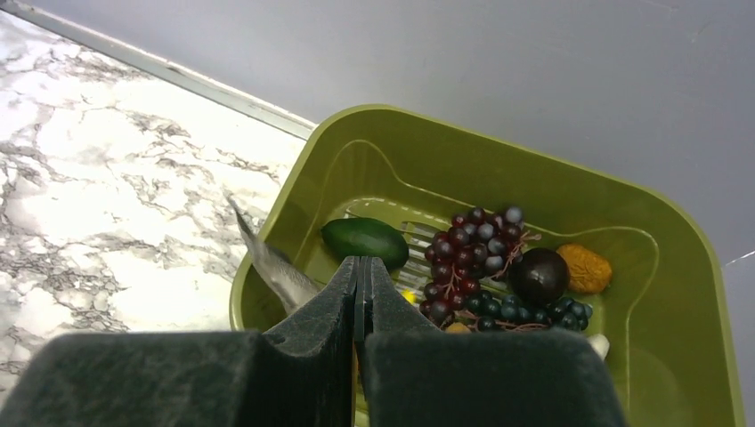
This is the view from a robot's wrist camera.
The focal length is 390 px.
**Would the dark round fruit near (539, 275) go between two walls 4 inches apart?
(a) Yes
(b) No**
a

